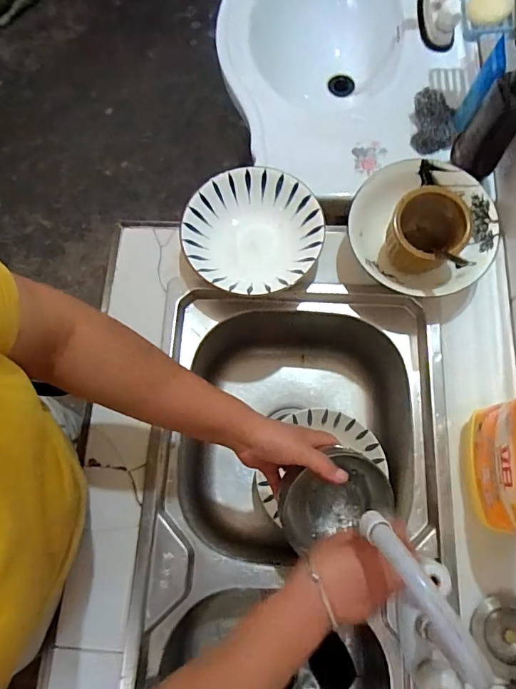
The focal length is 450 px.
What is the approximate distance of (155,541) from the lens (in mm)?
577

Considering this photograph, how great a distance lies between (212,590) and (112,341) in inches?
14.18

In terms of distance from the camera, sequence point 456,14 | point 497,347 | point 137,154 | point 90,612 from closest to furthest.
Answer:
point 90,612 → point 497,347 → point 456,14 → point 137,154

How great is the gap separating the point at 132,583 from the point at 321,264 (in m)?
0.570

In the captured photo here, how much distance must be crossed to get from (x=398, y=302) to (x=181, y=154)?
1340mm

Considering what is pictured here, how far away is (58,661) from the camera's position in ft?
1.767

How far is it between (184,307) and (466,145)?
19.75 inches

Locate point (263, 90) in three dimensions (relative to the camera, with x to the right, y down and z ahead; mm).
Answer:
(10, -487, 867)

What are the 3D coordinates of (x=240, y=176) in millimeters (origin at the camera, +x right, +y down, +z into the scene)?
(-26, -254, 684)

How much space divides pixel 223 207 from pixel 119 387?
38.1 cm

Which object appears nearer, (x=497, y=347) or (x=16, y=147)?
(x=497, y=347)

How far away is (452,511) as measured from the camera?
0.570m

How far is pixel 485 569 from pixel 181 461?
0.414 m

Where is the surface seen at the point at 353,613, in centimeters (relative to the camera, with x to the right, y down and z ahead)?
(8.5, 24.0, 40.2)

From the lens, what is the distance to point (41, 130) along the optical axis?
174.2 centimetres

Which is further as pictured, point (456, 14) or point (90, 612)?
point (456, 14)

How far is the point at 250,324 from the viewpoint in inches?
29.91

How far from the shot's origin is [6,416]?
1.040 feet

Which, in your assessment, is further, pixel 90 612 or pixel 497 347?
pixel 497 347

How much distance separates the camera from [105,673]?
1.748ft

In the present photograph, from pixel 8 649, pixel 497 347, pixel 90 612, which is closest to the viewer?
pixel 8 649

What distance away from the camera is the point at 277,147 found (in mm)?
796

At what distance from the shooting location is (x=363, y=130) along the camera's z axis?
0.796 m
